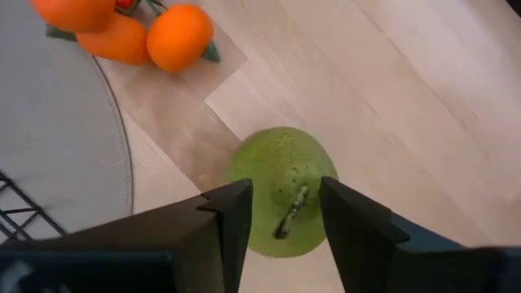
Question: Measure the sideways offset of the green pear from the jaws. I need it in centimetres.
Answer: For the green pear: 0.2 cm to the left.

